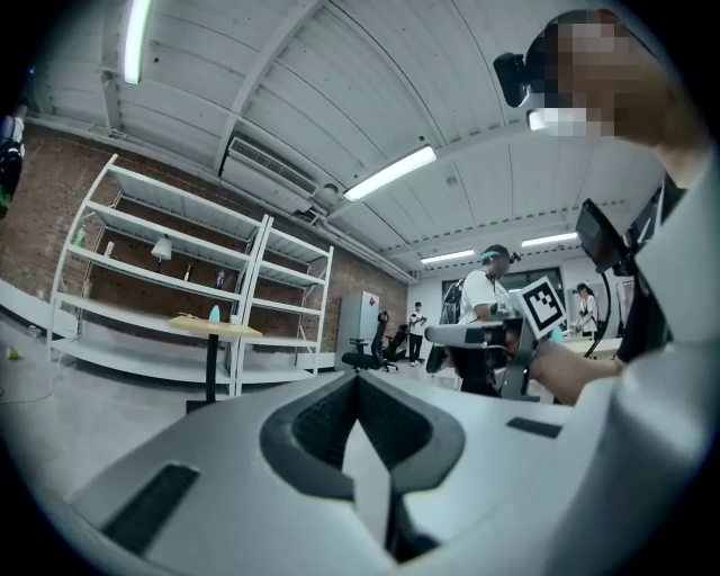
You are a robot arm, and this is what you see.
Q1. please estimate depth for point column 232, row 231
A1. In camera coordinates, point column 232, row 231 has a depth of 1869 mm.

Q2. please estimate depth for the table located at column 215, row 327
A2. In camera coordinates, the table located at column 215, row 327 has a depth of 883 mm.

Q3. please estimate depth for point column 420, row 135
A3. In camera coordinates, point column 420, row 135 has a depth of 1474 mm.

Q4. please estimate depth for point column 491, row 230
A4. In camera coordinates, point column 491, row 230 has a depth of 2715 mm.

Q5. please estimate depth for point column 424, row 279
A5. In camera coordinates, point column 424, row 279 has a depth of 5463 mm.

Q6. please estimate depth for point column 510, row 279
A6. In camera coordinates, point column 510, row 279 has a depth of 3736 mm.

